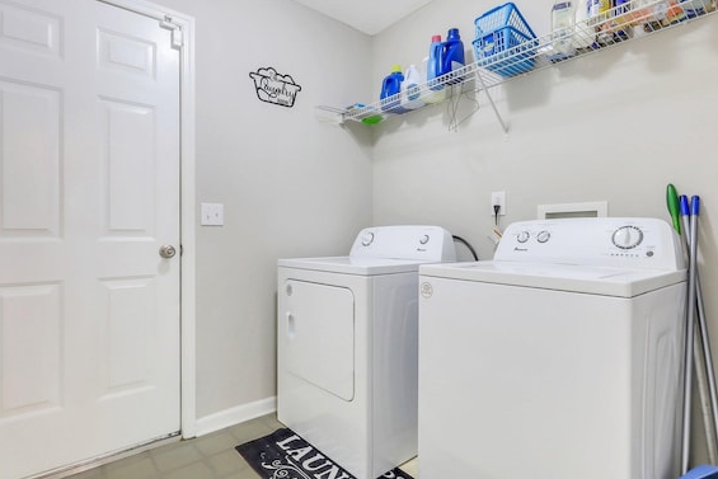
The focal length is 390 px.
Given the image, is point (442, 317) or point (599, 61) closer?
point (442, 317)

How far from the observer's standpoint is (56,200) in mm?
1532

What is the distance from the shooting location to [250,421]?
6.57 ft

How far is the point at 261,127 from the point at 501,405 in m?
1.71

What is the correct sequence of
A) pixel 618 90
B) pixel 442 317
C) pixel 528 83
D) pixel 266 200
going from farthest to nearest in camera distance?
pixel 266 200 → pixel 528 83 → pixel 618 90 → pixel 442 317

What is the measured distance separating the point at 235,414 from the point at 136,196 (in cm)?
117

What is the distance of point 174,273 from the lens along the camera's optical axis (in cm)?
182

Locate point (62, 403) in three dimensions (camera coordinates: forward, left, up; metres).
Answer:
(1.55, 1.18, -0.65)

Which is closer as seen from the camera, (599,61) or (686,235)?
(686,235)

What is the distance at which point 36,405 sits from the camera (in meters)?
1.49

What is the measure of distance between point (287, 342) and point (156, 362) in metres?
0.59

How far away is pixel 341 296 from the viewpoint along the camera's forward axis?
158 centimetres

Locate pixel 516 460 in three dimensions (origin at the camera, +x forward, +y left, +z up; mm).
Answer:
(1094, -445, -624)

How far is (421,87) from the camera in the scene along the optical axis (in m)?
1.97

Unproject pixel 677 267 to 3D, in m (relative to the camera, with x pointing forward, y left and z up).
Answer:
(1.21, -1.00, -0.09)

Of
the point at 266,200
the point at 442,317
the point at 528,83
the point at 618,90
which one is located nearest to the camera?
the point at 442,317

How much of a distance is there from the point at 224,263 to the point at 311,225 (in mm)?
558

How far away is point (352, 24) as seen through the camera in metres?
2.44

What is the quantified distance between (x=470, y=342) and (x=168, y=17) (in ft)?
6.15

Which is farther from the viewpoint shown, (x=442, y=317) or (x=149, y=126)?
(x=149, y=126)

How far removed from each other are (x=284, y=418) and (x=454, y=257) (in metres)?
1.18

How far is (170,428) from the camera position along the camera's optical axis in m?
1.81

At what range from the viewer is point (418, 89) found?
6.56 feet
